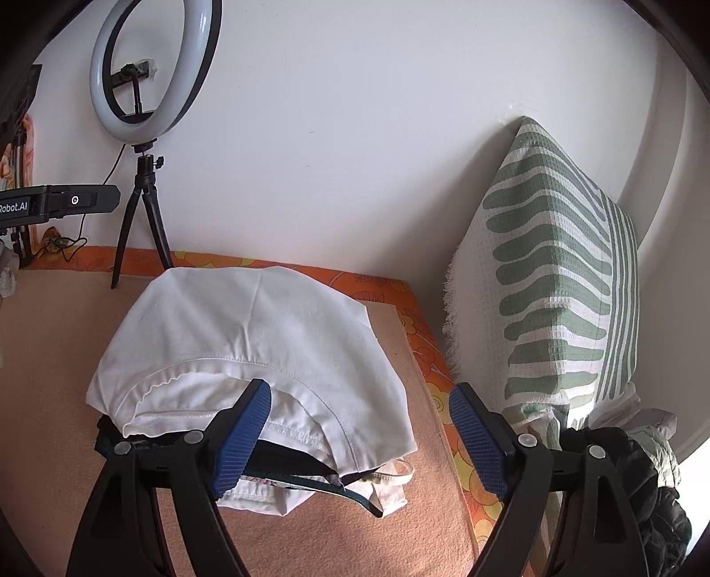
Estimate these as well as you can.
Guess how far the spot at pixel <326, 104> is from the lens. Answer in metres. Format: JSON
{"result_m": 0.35}

distance camera the spot at pixel <313, 105>
Answer in metres. Format: JSON
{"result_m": 0.35}

what is the distance from camera to the spot at pixel <290, 359> minus the distance to the spot at pixel <156, 450>
Answer in metres. Format: JSON
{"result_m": 0.16}

